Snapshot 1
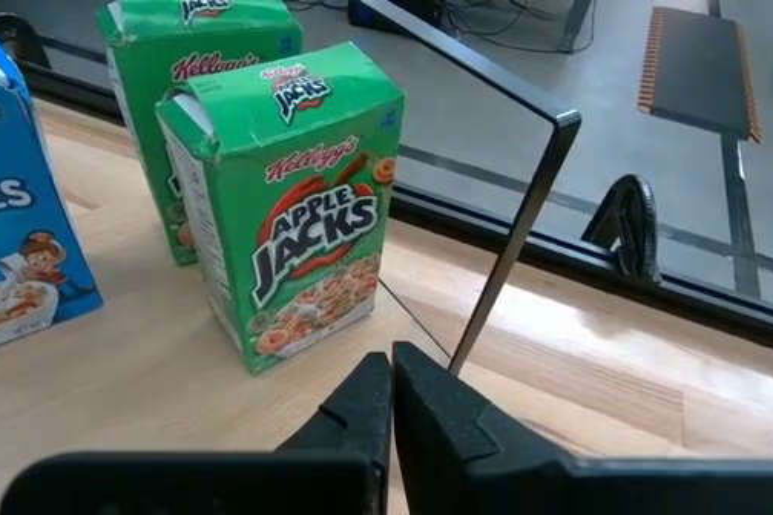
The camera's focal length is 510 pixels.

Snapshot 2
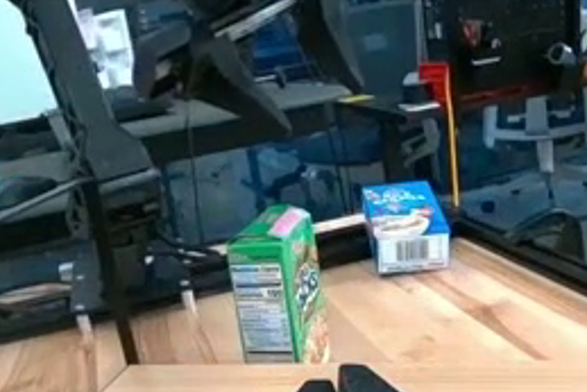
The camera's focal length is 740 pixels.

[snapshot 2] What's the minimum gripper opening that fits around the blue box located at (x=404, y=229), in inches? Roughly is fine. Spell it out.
Three inches.
